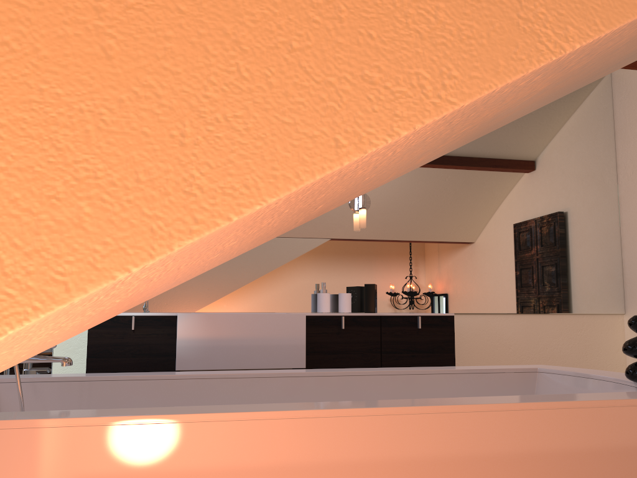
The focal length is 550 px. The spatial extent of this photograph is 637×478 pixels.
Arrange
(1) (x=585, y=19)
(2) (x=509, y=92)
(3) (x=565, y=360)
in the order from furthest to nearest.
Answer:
(3) (x=565, y=360) → (2) (x=509, y=92) → (1) (x=585, y=19)

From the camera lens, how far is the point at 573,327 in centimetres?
352

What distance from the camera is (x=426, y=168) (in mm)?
3429

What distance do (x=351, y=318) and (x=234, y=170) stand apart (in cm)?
258

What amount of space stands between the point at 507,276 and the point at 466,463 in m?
2.37

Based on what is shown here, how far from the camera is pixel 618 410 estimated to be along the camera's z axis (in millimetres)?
1345

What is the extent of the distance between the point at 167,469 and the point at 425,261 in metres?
2.45

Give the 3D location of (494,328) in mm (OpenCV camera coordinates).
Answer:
(1093, 420, 3416)

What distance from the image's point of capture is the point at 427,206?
11.1 ft

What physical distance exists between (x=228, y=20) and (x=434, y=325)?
2.74m

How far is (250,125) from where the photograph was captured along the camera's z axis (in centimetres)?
32

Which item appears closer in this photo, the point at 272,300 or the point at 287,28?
the point at 287,28

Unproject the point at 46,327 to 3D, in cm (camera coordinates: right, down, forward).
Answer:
(-16, 4, 33)

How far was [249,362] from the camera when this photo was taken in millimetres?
2665

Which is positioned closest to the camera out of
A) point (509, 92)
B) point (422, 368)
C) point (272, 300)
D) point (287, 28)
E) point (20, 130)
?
point (20, 130)

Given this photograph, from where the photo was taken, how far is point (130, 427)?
1131mm

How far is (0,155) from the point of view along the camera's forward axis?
0.29 meters

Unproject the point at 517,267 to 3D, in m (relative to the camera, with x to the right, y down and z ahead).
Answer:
(1.25, 0.04, 3.47)

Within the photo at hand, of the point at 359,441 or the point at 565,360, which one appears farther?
the point at 565,360

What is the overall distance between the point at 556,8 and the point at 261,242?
1.13 feet

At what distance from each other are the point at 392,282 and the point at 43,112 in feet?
10.1

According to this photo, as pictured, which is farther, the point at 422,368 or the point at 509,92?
the point at 422,368

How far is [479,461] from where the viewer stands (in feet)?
4.18
